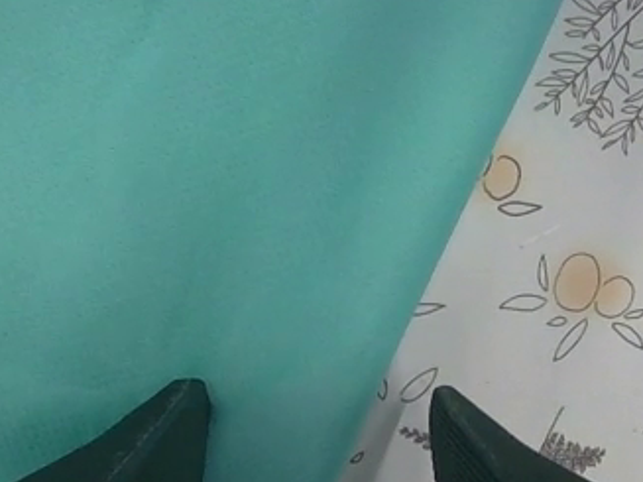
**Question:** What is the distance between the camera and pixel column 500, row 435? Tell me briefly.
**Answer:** Pixel column 500, row 435 sits about 10.9 cm away.

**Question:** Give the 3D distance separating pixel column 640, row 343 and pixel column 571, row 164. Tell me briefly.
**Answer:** Roughly 4.4 cm.

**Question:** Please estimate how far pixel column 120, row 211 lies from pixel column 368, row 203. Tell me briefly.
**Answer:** Close to 4.8 cm.

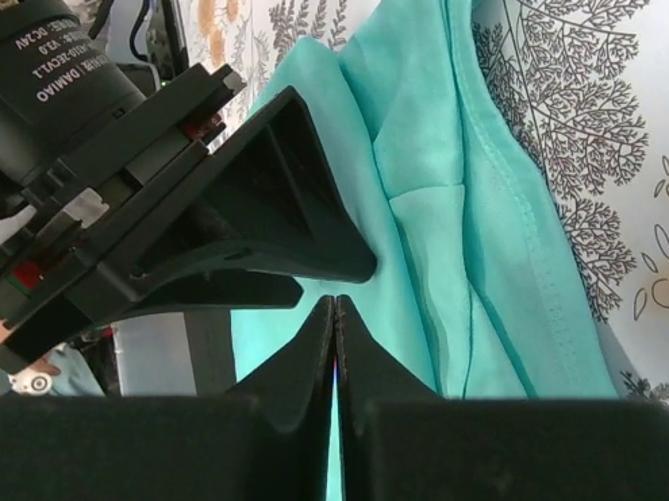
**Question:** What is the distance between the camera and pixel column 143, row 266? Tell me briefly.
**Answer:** Pixel column 143, row 266 sits about 13.2 cm away.

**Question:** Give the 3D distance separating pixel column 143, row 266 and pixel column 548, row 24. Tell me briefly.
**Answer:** Roughly 14.4 cm.

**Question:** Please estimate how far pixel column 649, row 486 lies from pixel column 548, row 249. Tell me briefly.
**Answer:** Close to 15.2 cm.

